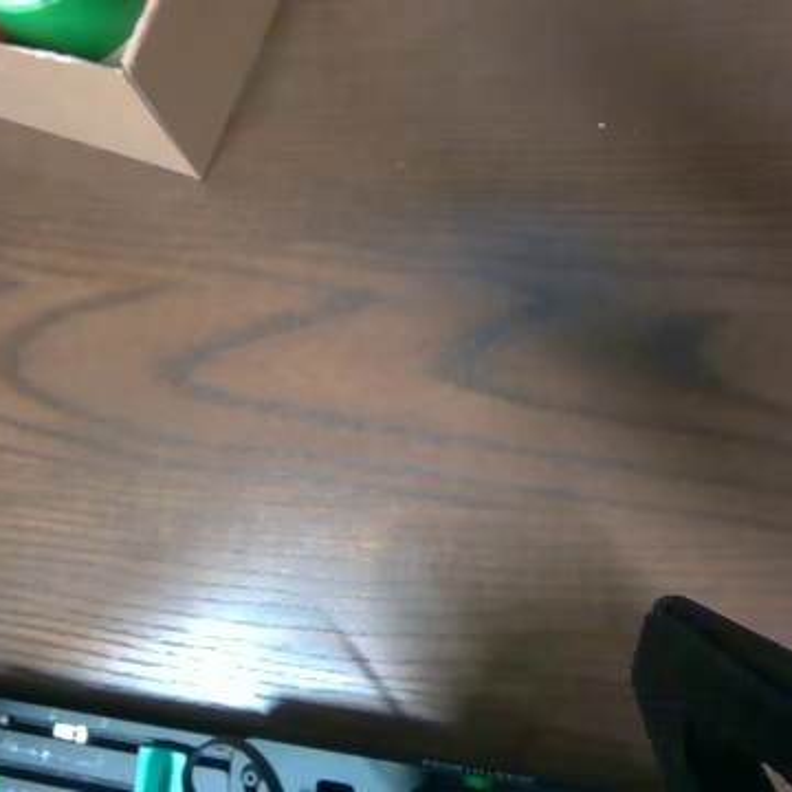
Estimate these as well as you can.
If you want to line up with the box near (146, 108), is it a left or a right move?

left

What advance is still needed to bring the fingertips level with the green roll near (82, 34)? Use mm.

340 millimetres

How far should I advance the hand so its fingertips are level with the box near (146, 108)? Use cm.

26.2 centimetres

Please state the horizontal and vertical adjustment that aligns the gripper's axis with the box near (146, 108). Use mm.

66 millimetres to the left, 55 millimetres up

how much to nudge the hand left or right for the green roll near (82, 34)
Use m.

0.112 metres to the left

